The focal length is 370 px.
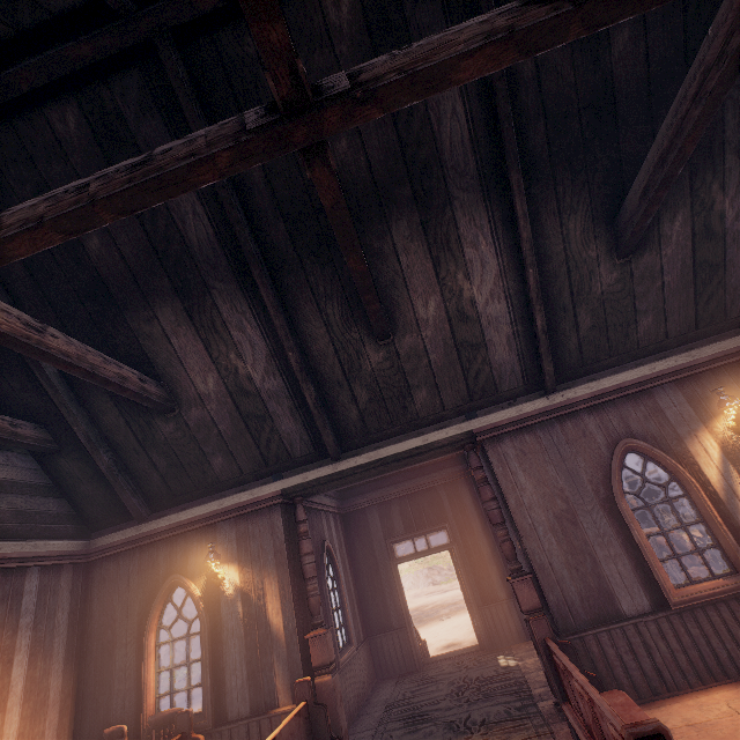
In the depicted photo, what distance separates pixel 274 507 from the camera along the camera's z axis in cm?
678

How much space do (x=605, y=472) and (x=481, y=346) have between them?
2766 mm

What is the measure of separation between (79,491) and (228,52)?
784cm

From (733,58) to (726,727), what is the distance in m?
6.64

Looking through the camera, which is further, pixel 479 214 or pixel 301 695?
pixel 479 214

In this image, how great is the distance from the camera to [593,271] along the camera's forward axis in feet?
19.6

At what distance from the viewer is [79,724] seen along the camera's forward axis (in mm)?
6035

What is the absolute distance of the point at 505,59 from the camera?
2.86 metres

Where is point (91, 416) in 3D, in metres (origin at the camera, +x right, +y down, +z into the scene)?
(-4.95, 0.83, 6.59)

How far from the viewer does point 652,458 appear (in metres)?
5.79

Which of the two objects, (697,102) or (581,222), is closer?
(697,102)

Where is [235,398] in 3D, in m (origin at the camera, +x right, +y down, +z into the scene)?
(-2.38, 0.50, 6.55)

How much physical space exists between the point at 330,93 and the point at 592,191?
181 inches

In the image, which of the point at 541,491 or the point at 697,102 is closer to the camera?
the point at 697,102

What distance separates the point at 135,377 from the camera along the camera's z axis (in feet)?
19.1

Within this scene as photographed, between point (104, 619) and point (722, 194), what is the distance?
489 inches

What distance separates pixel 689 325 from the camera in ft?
20.8

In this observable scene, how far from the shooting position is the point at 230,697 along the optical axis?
5730 millimetres

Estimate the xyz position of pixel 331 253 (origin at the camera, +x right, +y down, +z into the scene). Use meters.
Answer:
(-0.60, -1.81, 5.77)

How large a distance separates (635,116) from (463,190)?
2574mm

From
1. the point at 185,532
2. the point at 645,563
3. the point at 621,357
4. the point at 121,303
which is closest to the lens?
the point at 645,563

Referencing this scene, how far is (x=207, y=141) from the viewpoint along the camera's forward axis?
3008 millimetres

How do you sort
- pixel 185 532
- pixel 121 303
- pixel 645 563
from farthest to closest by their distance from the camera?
pixel 185 532, pixel 121 303, pixel 645 563
